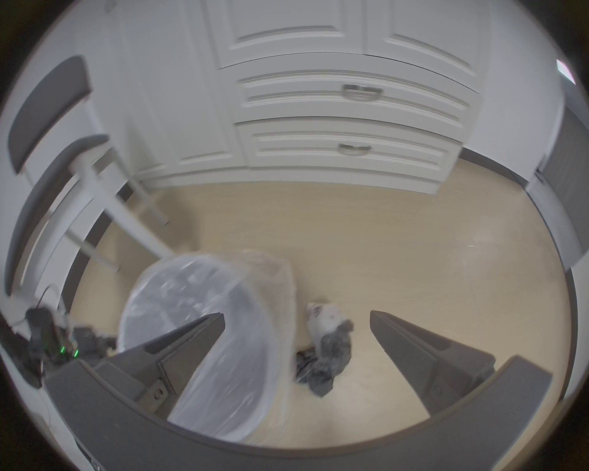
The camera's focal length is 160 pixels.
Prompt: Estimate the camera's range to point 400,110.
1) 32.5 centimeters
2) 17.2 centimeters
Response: 1

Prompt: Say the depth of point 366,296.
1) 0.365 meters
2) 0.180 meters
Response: 1

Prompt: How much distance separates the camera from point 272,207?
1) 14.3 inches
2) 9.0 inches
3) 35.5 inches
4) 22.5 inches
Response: 4

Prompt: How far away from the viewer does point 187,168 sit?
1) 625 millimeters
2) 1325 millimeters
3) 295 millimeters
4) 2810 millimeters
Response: 1

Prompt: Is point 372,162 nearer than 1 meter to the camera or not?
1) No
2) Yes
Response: 2

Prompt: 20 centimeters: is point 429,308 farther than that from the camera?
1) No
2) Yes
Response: 2

